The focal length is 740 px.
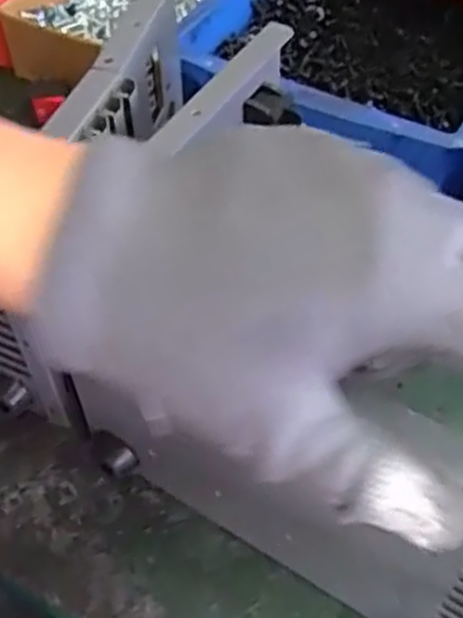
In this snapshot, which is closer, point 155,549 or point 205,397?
point 205,397

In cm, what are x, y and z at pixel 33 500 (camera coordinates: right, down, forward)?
(-10.0, 9.7, 37.3)

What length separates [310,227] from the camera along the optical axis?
17.3cm

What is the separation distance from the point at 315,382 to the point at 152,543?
214 millimetres

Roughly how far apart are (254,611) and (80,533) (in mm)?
93

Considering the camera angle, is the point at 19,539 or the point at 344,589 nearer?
the point at 344,589

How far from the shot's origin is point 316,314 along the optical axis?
17.2 centimetres

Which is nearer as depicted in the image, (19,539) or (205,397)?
(205,397)

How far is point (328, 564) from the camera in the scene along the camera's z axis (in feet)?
1.03

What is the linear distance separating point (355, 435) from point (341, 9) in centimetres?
45.6

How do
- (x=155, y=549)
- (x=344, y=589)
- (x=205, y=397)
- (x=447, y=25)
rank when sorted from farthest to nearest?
(x=447, y=25), (x=155, y=549), (x=344, y=589), (x=205, y=397)

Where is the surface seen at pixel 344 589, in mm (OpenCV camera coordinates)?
(50, 124, 324)

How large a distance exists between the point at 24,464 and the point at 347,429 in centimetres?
25.2

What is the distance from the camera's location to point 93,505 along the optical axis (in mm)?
370

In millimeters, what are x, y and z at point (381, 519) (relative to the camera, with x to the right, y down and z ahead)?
(37, 52, 181)

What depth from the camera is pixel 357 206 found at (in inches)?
6.81

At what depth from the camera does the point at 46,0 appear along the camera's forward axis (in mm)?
581

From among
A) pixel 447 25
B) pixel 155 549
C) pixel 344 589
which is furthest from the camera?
pixel 447 25

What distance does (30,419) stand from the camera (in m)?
0.40

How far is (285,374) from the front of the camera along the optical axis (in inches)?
6.90

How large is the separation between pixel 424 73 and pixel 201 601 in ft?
1.29

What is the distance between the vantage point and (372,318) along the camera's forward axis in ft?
0.57

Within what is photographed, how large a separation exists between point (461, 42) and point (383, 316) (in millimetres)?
428
